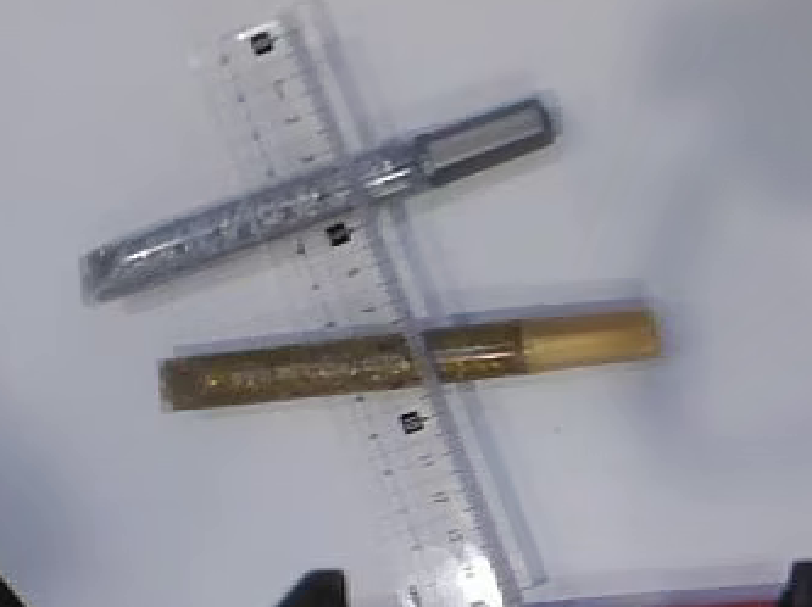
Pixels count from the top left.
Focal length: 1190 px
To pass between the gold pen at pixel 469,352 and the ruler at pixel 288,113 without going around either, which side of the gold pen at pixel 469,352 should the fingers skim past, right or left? left
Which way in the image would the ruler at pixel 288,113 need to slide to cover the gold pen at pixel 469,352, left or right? right
